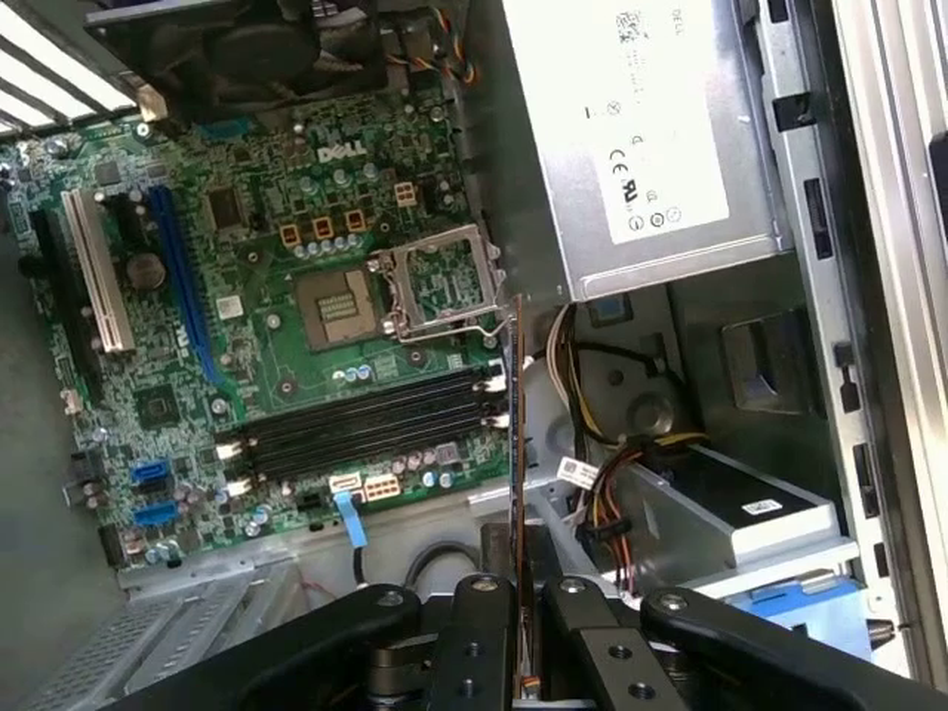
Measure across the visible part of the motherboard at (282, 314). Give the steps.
True span ≈ 24.8 cm
Edges: (53, 361), (493, 272)
Apparent span = √((493 − 53)² + (361 − 272)²) = 449 px
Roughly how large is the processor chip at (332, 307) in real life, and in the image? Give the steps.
True span ≈ 3.9 cm
Edges: (301, 315), (370, 298)
Apparent span = √((370 − 301)² + (315 − 298)²) = 71 px
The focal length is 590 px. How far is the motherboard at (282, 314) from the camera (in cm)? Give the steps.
Distance from the camera = focal length × true span ÷ apparent span = 590 × 24.8 ÷ 449 = 32.6 cm
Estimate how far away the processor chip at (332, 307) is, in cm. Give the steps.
Distance from the camera = focal length × true span ÷ apparent span = 590 × 3.9 ÷ 71 = 32.4 cm
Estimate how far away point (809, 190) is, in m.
0.194
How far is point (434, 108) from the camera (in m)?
0.329
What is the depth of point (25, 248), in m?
0.314
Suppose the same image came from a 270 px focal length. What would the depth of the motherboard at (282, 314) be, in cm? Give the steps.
Distance from the camera = focal length × true span ÷ apparent span = 270 × 24.8 ÷ 449 = 14.9 cm
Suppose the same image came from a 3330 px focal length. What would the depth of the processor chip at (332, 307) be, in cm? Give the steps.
Distance from the camera = focal length × true span ÷ apparent span = 3330 × 3.9 ÷ 71 = 182.9 cm
